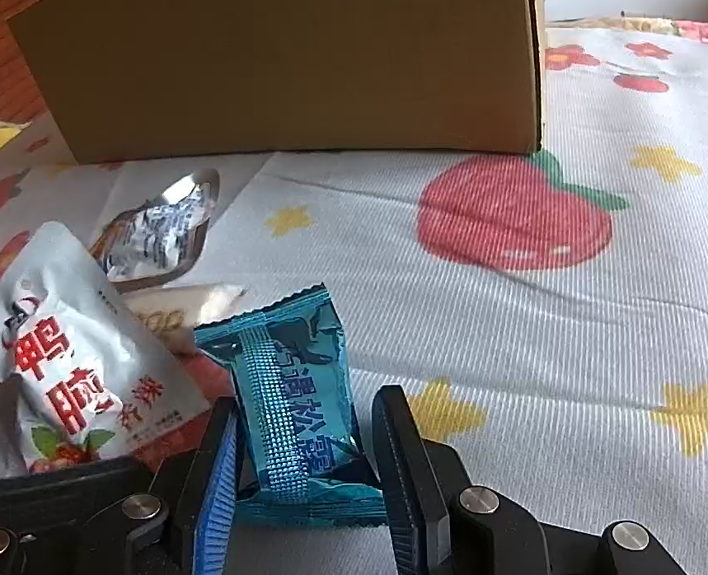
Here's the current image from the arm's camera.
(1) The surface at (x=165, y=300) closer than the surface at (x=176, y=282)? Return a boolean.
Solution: true
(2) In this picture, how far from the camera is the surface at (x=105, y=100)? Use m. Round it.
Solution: approx. 0.26 m
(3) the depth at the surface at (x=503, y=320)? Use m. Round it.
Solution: approx. 0.15 m
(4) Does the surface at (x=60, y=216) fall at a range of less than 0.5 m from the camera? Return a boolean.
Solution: true
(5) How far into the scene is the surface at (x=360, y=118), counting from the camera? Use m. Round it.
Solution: approx. 0.22 m
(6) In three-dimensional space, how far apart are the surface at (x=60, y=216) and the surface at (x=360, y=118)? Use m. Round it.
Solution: approx. 0.19 m
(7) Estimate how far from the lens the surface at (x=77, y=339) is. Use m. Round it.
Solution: approx. 0.14 m
